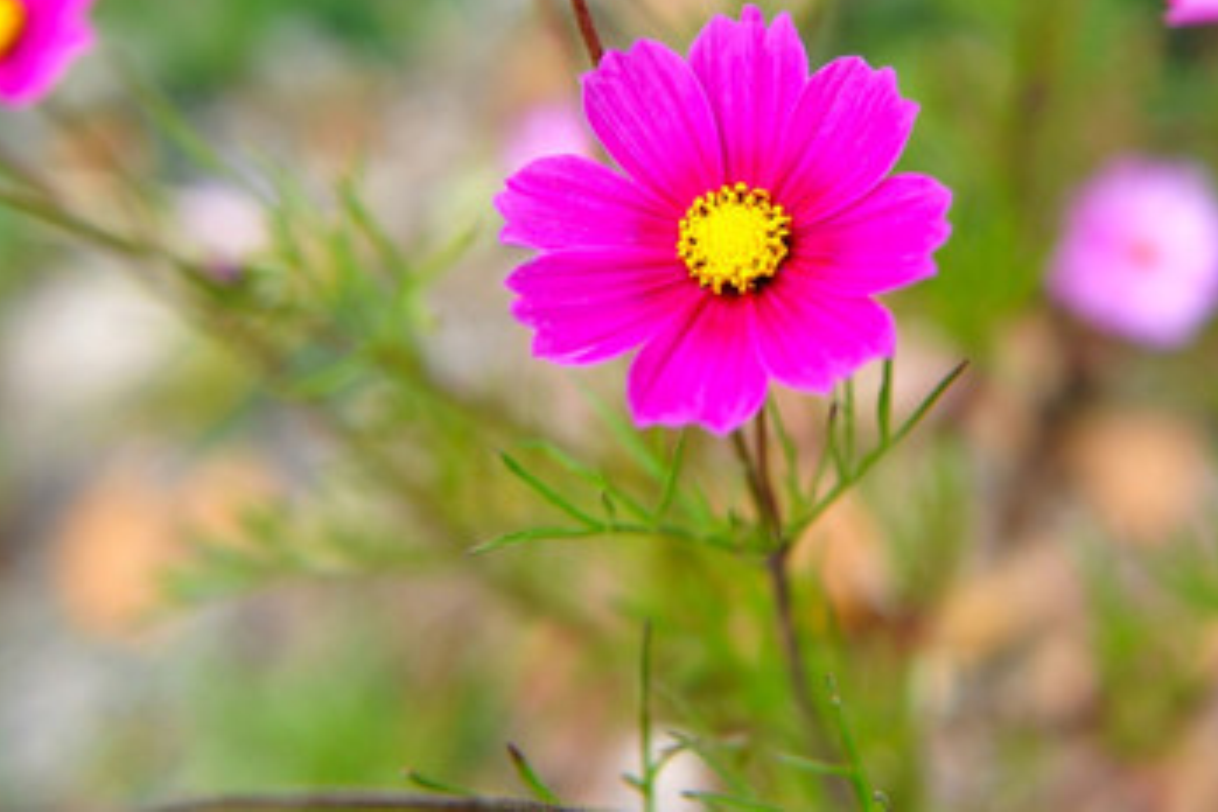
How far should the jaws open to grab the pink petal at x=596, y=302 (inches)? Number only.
0.5
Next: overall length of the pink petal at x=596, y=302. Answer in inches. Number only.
1.0
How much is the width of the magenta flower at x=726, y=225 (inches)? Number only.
2.2
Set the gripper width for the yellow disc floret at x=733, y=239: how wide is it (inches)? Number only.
0.6
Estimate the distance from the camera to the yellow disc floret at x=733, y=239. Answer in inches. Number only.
9.8
